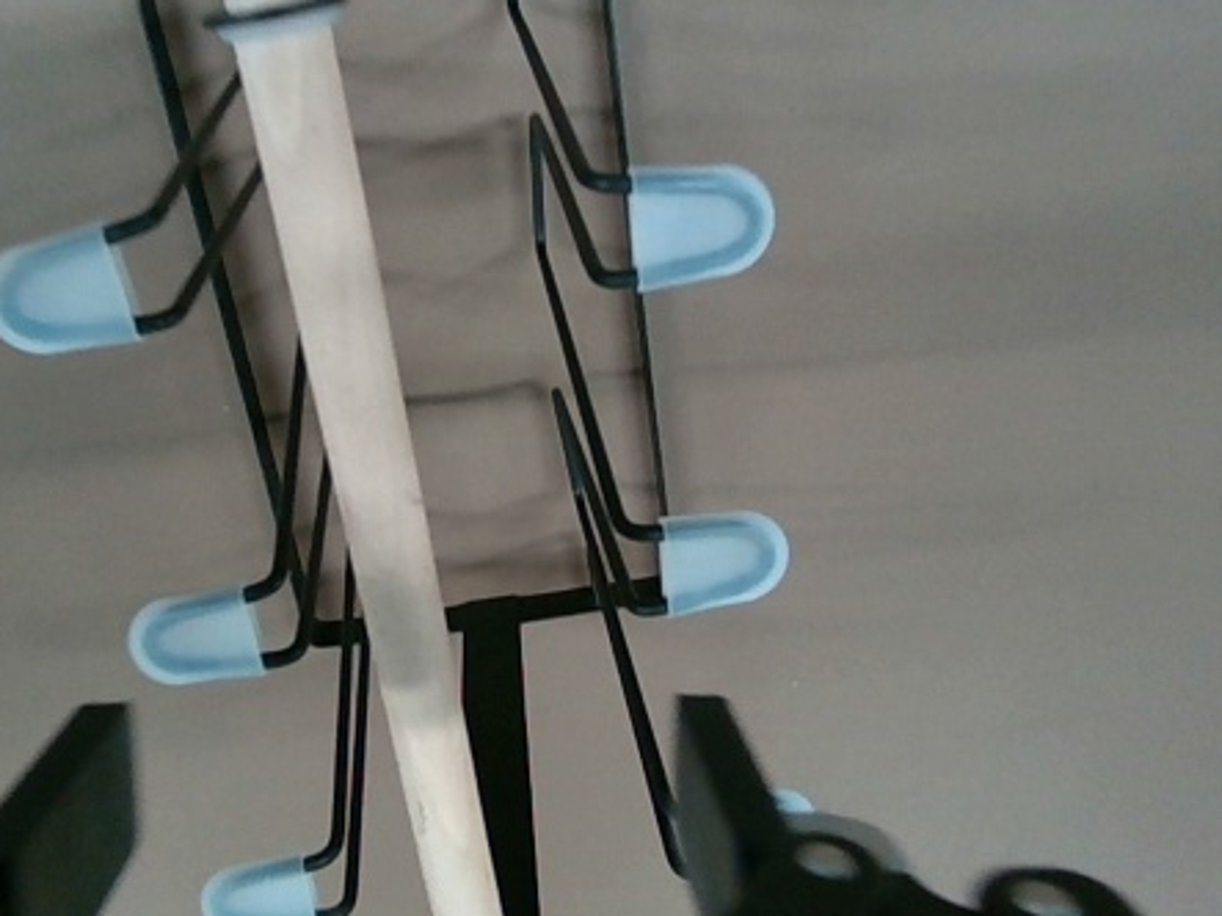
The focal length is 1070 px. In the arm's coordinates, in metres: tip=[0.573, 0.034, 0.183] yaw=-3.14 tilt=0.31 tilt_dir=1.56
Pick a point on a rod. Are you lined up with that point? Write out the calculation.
Rod: at (359, 401)
Where the gripper would land: (413, 663)
Error right in the image ≈ -0.006 m
Error up in the image ≈ 0.049 m
Image right, in the arm's axes = (cos(yaw), sin(yaw)) = (cos(-3.14), sin(-3.14)) = (-1.000, -0.002)
Image up, in the arm's axes = (-sin(yaw), cos(yaw)) = (0.002, -1.000)
Move = error right × image right + error up × image up = -0.006 × (-1.000, -0.002) + 0.049 × (0.002, -1.000) = (0.006, -0.049) m
Goal = tip + move = (0.573, 0.034) + (0.006, -0.049) = (0.579, -0.015) m
Length of the move = √(0.006² + (-0.049)²) = 0.049 m
Lined up (within 0.02 m)? 0.049 ≥ 0.02, so no
